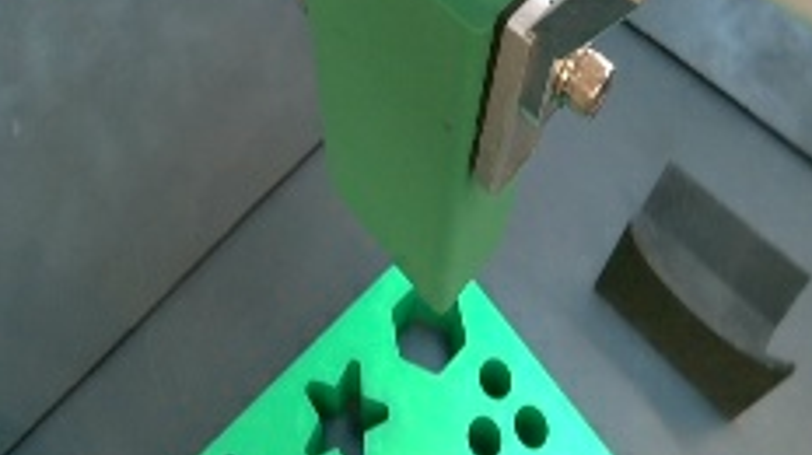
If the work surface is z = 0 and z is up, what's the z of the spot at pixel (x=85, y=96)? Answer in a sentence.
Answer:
Its height is 10.5 cm.
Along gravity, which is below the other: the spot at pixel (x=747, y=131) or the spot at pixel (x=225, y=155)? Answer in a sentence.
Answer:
It's the spot at pixel (x=747, y=131).
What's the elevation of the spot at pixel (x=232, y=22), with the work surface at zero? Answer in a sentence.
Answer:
It's 8.7 cm up.
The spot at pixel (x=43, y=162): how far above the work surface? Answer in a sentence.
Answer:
It's 9.5 cm up.
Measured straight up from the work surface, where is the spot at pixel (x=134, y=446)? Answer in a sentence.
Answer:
Its height is 0.0 cm.
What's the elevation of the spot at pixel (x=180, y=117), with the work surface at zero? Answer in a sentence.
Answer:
Its height is 6.6 cm.
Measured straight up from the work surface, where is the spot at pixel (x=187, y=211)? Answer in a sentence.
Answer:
Its height is 2.7 cm.
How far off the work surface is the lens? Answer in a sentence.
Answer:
It's 40.5 cm up.
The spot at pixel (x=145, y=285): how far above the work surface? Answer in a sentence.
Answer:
Its height is 1.5 cm.
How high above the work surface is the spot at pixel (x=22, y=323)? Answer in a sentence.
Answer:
It's 4.8 cm up.
